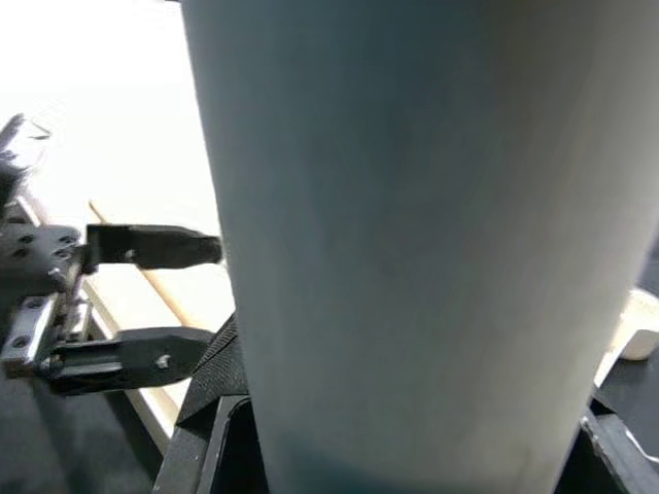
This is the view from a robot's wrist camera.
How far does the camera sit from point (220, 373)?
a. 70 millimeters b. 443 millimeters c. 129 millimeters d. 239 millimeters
a.
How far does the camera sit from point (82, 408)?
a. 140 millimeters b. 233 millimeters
b.
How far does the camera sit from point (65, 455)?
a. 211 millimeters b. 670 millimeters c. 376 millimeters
a.
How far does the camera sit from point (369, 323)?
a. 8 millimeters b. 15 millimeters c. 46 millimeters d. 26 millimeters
c.
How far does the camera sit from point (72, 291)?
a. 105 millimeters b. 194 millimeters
b.
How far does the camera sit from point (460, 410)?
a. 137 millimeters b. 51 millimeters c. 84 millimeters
b.
